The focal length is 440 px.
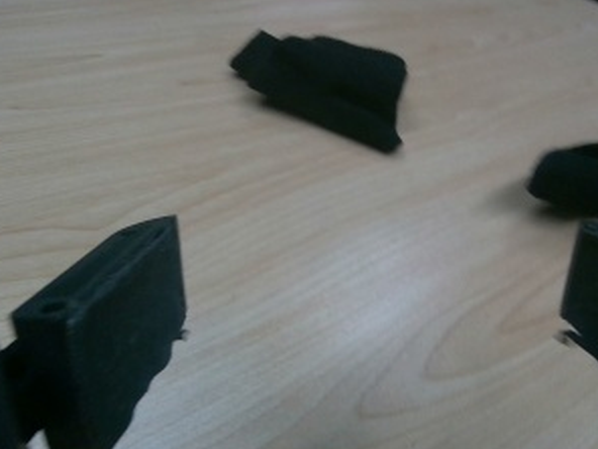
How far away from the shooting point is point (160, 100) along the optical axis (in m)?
0.267

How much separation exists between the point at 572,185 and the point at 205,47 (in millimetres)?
258

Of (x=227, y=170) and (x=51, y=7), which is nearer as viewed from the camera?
(x=227, y=170)

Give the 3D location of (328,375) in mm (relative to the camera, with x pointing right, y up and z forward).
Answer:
(10, -51, 149)

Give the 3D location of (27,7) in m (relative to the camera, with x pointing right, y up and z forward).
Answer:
(-0.204, 0.164, 0.347)

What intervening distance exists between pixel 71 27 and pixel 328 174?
236 millimetres

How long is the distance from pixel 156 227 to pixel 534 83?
34.0 cm

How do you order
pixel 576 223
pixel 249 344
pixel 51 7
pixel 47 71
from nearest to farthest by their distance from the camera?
pixel 249 344 < pixel 576 223 < pixel 47 71 < pixel 51 7

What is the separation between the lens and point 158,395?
14.1cm

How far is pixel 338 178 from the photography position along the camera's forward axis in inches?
8.88

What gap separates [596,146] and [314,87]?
0.490 feet

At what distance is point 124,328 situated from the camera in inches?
2.93

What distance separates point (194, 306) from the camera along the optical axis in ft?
0.544

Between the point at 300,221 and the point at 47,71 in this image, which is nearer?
the point at 300,221

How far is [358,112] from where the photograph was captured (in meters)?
0.247

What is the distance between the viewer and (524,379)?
15.1cm

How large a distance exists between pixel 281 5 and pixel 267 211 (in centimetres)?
27.6

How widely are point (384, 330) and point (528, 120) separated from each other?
208mm

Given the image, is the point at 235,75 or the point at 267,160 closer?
the point at 267,160

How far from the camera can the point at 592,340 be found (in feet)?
0.269

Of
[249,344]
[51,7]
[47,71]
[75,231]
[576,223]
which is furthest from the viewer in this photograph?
[51,7]

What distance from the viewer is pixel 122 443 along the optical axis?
0.429ft

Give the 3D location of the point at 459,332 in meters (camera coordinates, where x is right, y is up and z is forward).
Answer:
(0.062, -0.042, 0.164)
